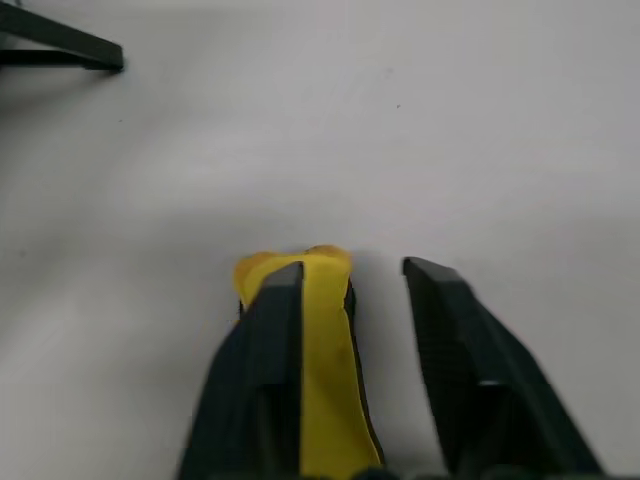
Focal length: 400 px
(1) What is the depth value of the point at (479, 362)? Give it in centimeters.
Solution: ~6.5 centimeters
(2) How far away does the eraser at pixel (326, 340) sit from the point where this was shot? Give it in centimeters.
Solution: ~11.0 centimeters
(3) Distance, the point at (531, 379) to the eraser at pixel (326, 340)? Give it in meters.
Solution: ~0.056 meters
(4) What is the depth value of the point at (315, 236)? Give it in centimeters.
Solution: ~14.3 centimeters
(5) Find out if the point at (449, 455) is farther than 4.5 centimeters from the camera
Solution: Yes
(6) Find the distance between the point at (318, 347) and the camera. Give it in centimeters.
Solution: ~10.9 centimeters
